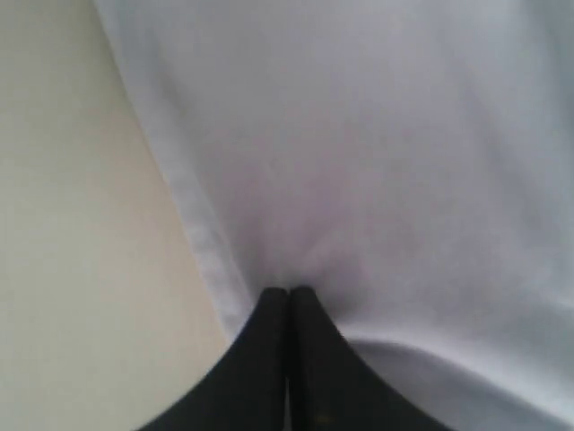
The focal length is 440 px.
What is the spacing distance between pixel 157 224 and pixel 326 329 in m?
0.084

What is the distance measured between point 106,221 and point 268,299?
0.081 metres

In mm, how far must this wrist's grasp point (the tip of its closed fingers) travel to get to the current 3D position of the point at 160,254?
58

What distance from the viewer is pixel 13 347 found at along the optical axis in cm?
16.3

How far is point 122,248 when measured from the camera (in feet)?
0.514

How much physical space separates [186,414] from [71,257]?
11.6 centimetres

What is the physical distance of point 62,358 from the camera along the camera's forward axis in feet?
0.516

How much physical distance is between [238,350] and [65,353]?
10.3 centimetres

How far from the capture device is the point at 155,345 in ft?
0.485

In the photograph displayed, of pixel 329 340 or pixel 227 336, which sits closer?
pixel 329 340

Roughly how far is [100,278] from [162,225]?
0.029m

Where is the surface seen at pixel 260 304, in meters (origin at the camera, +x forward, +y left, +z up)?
(0.105, 0.006, -0.025)

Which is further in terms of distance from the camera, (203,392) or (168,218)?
(168,218)

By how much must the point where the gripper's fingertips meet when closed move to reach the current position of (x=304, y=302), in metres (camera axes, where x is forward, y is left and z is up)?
(-0.014, -0.003, 0.009)

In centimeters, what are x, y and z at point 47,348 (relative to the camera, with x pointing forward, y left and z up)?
(16.0, 8.5, -5.3)

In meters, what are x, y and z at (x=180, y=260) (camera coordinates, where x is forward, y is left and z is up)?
(0.151, 0.036, -0.021)

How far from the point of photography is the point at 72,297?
0.158m

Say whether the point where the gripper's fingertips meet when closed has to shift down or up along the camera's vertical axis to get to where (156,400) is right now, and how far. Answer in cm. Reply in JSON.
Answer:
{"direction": "down", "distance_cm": 3.0}

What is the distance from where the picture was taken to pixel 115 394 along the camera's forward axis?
0.486 ft

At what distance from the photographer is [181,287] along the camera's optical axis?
0.489 feet

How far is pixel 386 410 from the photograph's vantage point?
6.5 centimetres

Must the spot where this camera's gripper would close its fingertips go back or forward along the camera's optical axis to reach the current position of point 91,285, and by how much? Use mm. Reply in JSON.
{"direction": "forward", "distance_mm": 37}

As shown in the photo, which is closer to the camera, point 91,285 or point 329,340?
point 329,340

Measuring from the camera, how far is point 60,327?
0.516 ft

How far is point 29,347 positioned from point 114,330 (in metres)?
0.037
